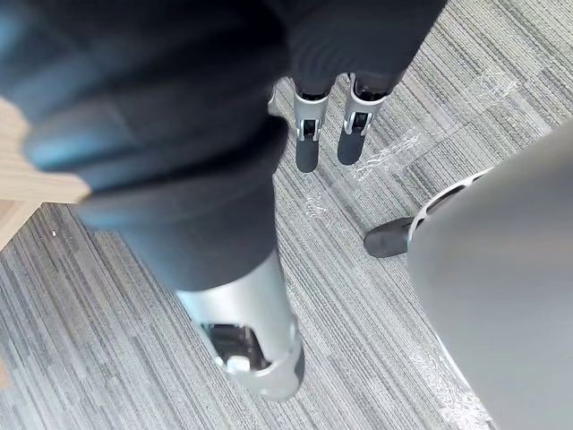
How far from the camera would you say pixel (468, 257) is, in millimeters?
About 100 millimeters from the camera.
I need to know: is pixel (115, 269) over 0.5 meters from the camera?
Yes
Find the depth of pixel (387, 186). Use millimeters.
564 millimeters from the camera.
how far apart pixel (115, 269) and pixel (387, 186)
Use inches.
Best guess: 31 inches.
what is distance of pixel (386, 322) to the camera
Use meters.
Roughly 0.57 meters from the viewpoint.
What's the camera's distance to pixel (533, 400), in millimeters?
Approximately 85 millimeters.
